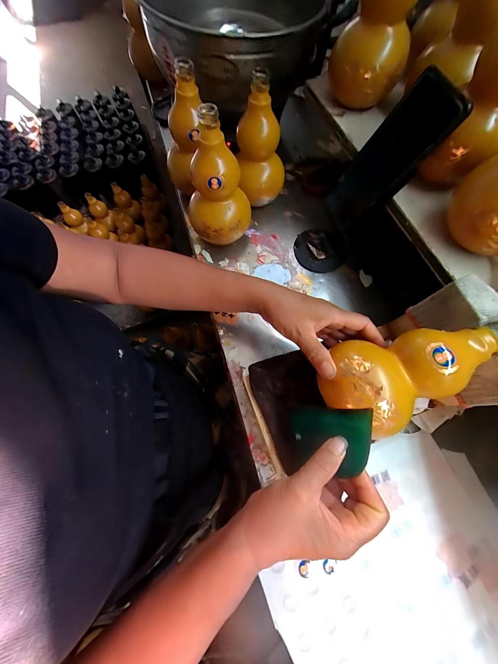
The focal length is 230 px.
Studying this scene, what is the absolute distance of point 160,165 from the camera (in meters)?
1.13

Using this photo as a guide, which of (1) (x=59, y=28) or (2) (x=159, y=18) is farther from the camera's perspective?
(1) (x=59, y=28)

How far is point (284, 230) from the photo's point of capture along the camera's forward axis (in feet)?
1.42

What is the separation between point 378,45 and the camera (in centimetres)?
30.7

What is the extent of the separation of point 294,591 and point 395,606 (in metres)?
0.11

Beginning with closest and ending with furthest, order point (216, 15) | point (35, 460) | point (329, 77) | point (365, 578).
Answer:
1. point (35, 460)
2. point (365, 578)
3. point (329, 77)
4. point (216, 15)

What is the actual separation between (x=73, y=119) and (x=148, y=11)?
103.7cm

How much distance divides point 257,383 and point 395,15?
0.48 m

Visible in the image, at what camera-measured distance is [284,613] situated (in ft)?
0.83

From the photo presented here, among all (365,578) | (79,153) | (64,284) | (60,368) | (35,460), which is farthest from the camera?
(79,153)

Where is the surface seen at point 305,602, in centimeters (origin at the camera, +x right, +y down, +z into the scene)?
(6.3, 30.1, 25.9)

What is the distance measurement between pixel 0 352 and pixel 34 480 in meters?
0.09

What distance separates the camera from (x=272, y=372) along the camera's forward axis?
11.64 inches

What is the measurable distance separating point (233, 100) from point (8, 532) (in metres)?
0.57

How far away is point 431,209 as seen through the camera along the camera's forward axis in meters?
0.30

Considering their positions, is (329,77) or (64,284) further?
(329,77)

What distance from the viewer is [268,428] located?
11.10 inches

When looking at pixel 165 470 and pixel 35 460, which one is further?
pixel 165 470

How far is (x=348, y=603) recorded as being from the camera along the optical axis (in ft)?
0.86

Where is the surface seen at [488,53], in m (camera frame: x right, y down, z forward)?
(0.235, -0.273, 0.228)

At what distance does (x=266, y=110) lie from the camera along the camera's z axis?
337mm

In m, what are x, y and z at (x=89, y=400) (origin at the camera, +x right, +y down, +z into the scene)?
(-0.128, 0.055, 0.187)

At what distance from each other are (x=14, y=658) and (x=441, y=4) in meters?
0.76
